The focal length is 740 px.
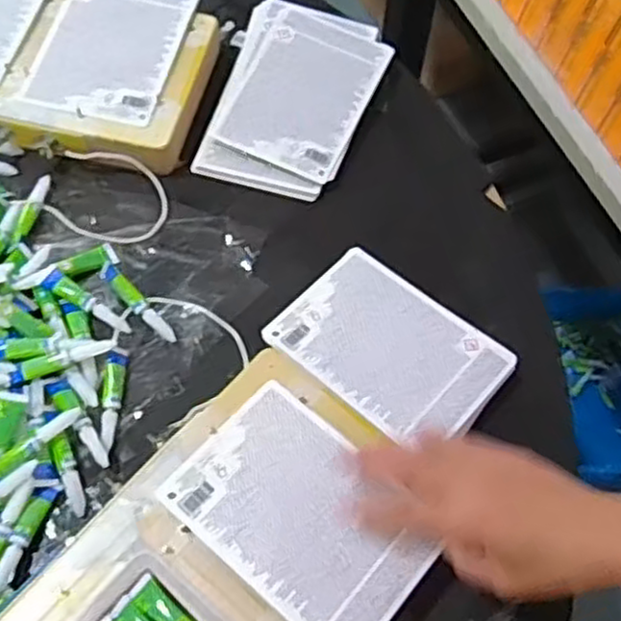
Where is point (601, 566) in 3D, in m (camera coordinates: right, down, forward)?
(0.159, 0.140, 0.394)

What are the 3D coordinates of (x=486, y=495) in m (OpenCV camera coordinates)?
(0.102, 0.107, 0.422)

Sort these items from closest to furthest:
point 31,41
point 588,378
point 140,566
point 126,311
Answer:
point 140,566 < point 126,311 < point 31,41 < point 588,378

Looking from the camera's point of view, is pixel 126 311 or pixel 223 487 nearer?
pixel 223 487

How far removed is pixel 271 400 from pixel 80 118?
302mm

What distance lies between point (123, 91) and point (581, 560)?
1.714 ft

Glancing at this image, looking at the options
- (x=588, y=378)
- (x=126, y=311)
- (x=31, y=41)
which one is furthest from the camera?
(x=588, y=378)

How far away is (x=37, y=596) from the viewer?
0.476 m

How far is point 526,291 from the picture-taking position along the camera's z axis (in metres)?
0.609

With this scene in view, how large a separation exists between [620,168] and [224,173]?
370 mm

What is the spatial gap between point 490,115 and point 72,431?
123.9 cm

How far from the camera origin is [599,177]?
0.689 metres

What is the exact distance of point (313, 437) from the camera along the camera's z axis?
51.7 centimetres

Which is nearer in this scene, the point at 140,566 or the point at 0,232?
the point at 140,566

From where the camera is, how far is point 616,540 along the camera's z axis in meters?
0.396

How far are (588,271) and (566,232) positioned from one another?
9.6 cm

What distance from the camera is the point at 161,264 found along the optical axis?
2.059 feet

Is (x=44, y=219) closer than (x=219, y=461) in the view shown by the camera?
No

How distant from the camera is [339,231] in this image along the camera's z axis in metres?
0.637

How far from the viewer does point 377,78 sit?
703mm

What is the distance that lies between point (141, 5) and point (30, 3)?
0.325 feet

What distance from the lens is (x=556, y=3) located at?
2.318 ft

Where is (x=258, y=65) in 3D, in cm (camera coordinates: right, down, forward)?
(-4.9, -23.0, 69.9)
